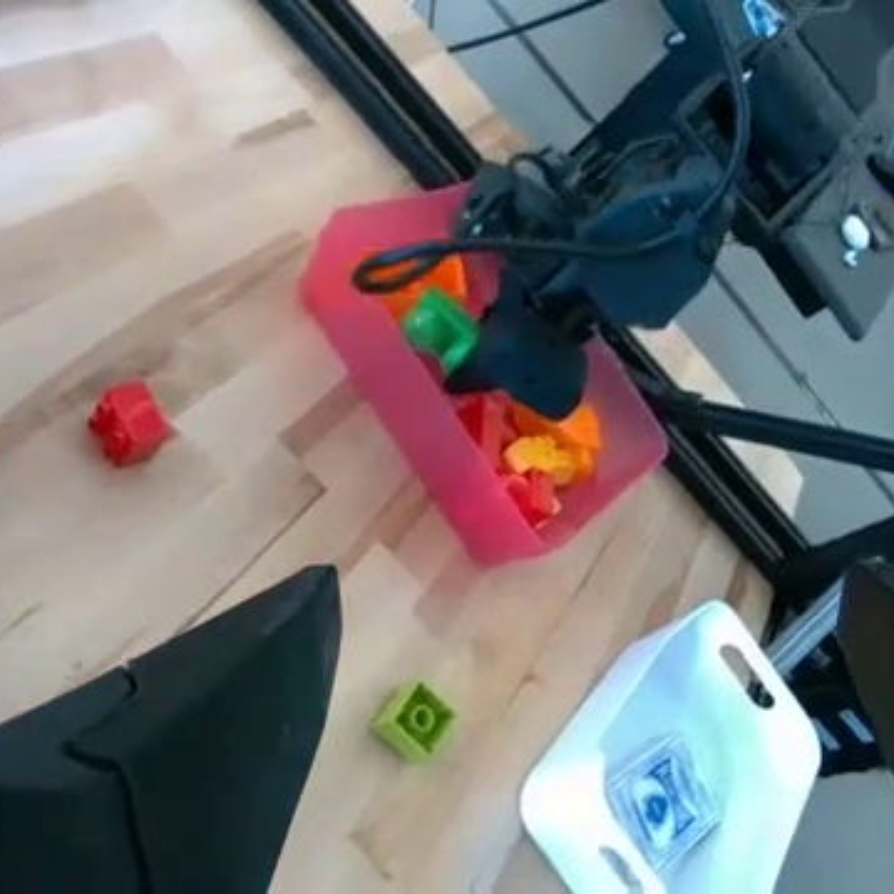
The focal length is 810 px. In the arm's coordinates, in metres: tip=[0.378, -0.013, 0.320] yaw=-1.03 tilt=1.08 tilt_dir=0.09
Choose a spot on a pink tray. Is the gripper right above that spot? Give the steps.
Pink tray: at (396, 381)
Spot straight below the gripper: (42, 837)
Error right in the picture: about 0.117 m
Error up in the picture: about 0.269 m
Picture right, in the arm's axes = (cos(yaw), sin(yaw)) = (cos(-1.03), sin(-1.03)) = (0.515, -0.857)
Picture up, in the arm's axes = (-sin(yaw), cos(yaw)) = (0.857, 0.515)
Move = error right * picture right + error up * picture up = 0.117 * (0.515, -0.857) + 0.269 * (0.857, 0.515) = (0.291, 0.038) m
Goal = tip + move = (0.378, -0.013) + (0.291, 0.038) = (0.669, 0.025) m
Distance to move = sqrt(0.291^2 + 0.038^2) = 0.293 m
Lined up (within 0.02 m)? 0.293 >= 0.02, so no
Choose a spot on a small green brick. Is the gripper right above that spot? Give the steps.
Small green brick: at (410, 723)
Spot straight below the gripper: (42, 837)
Error right in the picture: about 0.157 m
Error up in the picture: about 0.067 m
Picture right, in the arm's axes = (cos(yaw), sin(yaw)) = (cos(-1.03), sin(-1.03)) = (0.515, -0.857)
Picture up, in the arm's axes = (-sin(yaw), cos(yaw)) = (0.857, 0.515)
Move = error right * picture right + error up * picture up = 0.157 * (0.515, -0.857) + 0.067 * (0.857, 0.515) = (0.138, -0.100) m
Goal = tip + move = (0.378, -0.013) + (0.138, -0.100) = (0.516, -0.113) m
Distance to move = sqrt(0.138^2 + (-0.100)^2) = 0.170 m
Lined up (within 0.02 m)? 0.170 >= 0.02, so no
